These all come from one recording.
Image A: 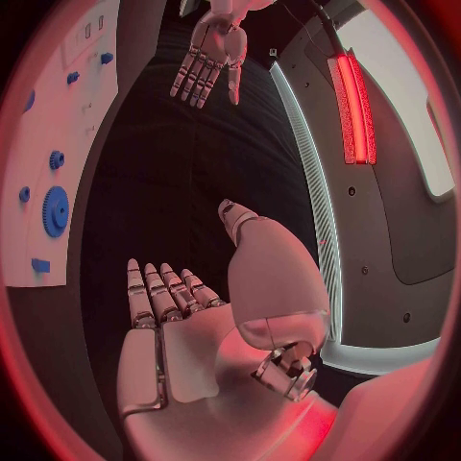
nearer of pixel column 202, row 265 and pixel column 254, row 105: Pixel column 202, row 265
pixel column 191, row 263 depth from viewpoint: 52 cm
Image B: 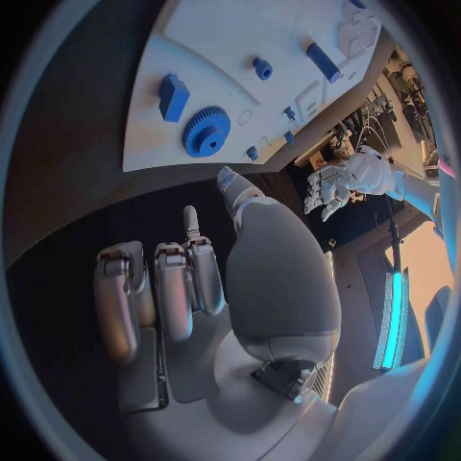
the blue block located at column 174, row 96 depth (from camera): 6 cm
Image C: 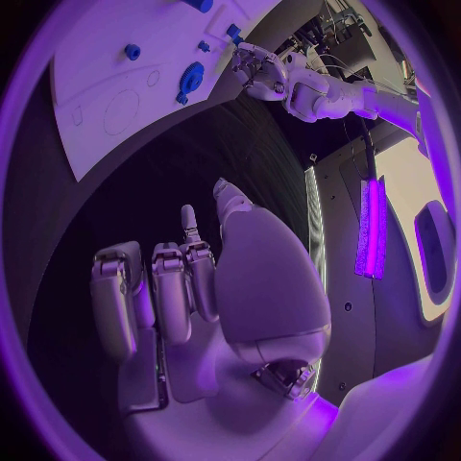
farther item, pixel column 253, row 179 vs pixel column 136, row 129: Pixel column 253, row 179
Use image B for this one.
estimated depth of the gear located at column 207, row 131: 12 cm
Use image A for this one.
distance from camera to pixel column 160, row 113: 57 cm
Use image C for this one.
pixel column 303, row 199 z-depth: 195 cm
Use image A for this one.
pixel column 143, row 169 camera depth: 48 cm
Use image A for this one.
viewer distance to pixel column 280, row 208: 89 cm
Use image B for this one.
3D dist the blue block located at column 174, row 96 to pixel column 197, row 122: 5 cm
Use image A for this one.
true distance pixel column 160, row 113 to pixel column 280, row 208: 93 cm
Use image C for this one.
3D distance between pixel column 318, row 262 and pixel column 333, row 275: 26 cm
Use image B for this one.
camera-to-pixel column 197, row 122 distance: 11 cm
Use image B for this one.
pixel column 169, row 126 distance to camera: 11 cm
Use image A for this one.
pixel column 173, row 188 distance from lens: 54 cm
